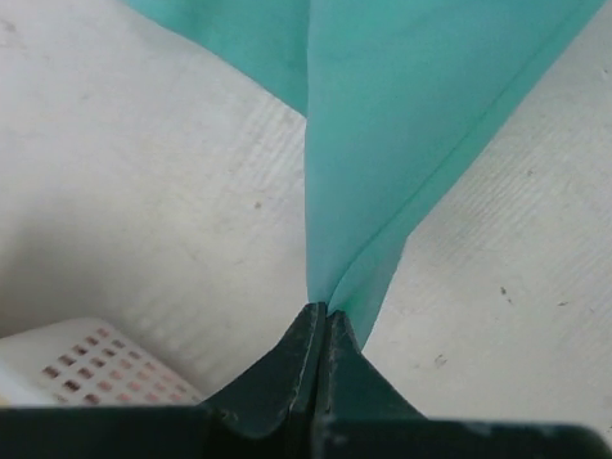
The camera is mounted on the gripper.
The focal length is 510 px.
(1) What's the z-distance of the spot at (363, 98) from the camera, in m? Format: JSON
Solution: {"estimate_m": 0.231}
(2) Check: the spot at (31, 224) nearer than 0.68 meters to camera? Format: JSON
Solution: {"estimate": true}
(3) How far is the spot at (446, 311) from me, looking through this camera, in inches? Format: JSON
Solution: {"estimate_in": 10.4}
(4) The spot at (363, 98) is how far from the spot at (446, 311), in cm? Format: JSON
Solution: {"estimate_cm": 11.8}
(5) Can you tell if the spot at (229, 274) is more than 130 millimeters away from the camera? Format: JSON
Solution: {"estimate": true}
